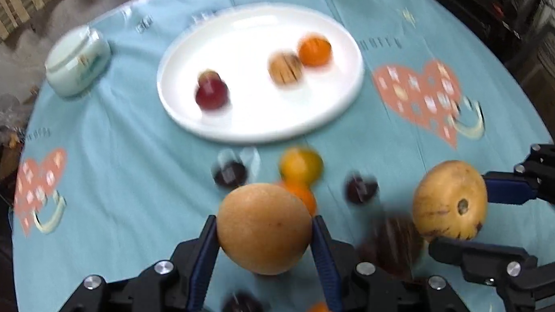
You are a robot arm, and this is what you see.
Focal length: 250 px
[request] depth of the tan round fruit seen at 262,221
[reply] 10.0 centimeters from the camera.
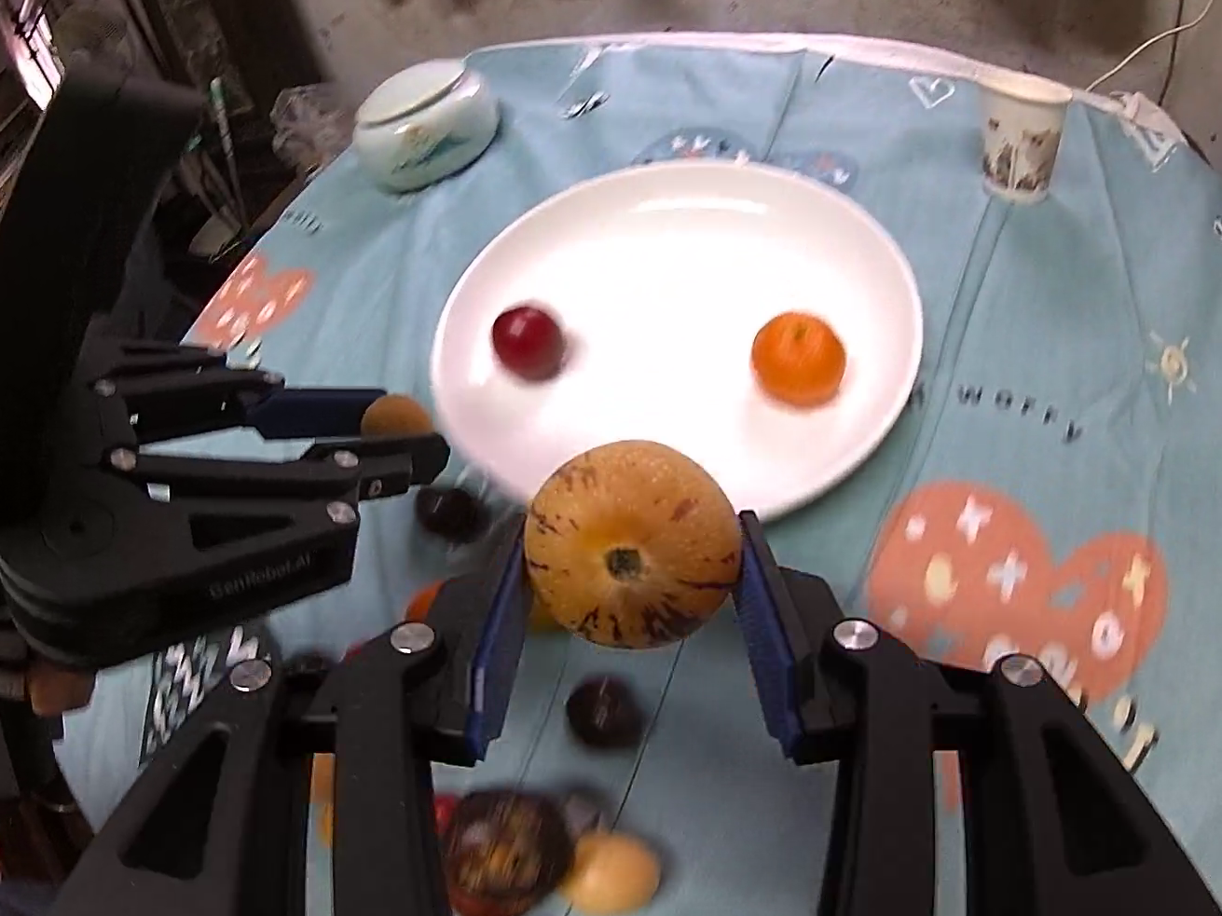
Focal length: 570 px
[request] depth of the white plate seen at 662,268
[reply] 34.0 centimeters from the camera.
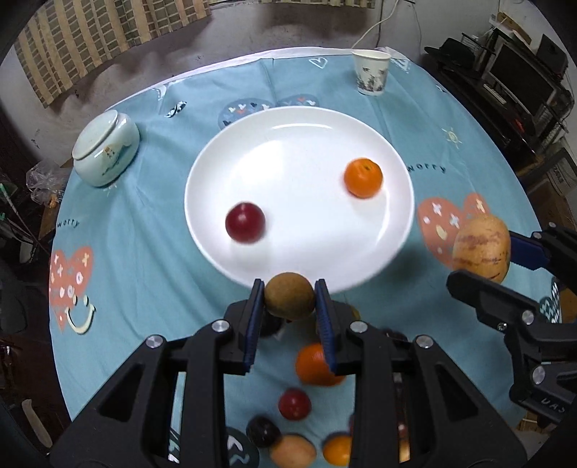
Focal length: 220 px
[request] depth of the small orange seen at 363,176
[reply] 22.0 centimeters from the camera.
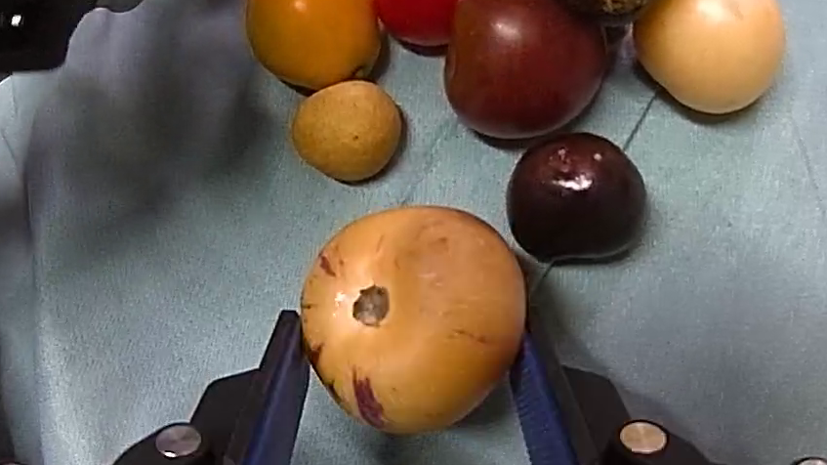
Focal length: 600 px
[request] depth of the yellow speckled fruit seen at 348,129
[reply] 14.6 centimeters from the camera.
